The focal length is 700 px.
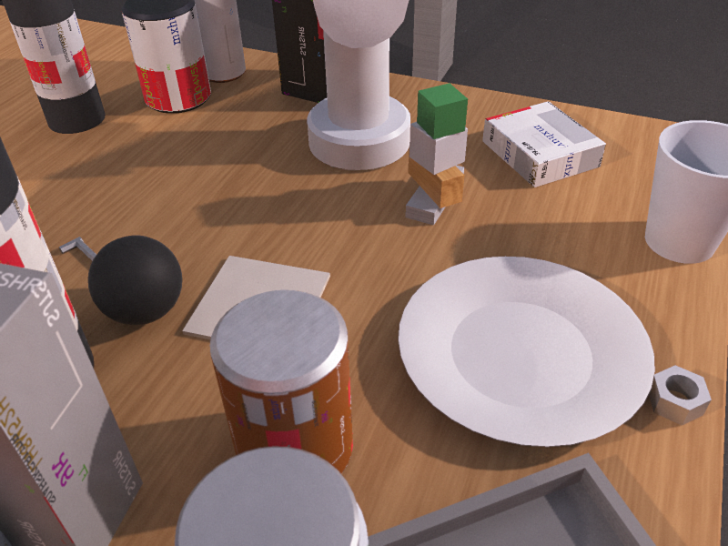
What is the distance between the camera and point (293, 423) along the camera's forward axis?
0.370 meters

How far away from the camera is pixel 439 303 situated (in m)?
0.527

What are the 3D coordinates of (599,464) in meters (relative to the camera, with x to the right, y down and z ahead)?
(0.147, 0.120, 0.437)

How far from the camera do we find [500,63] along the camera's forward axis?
7.809ft

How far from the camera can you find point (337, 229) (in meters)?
0.613

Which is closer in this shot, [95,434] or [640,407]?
[95,434]

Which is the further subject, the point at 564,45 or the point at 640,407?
the point at 564,45

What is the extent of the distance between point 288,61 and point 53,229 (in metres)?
0.306

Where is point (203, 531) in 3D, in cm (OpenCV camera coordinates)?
(-6.8, 11.0, 29.7)

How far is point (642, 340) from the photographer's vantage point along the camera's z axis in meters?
0.490

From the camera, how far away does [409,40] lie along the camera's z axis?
2524mm

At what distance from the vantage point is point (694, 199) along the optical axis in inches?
20.63

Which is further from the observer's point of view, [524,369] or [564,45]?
[564,45]

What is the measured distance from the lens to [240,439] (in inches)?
15.53

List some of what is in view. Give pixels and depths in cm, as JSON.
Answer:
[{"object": "cup", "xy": [689, 192], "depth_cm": 52.2}, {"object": "block", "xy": [437, 149], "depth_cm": 58.0}, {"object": "nut", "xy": [682, 386], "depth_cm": 47.2}]

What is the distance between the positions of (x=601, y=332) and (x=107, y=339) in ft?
1.193

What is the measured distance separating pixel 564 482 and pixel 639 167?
372 millimetres

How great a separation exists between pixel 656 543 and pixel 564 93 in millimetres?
2015
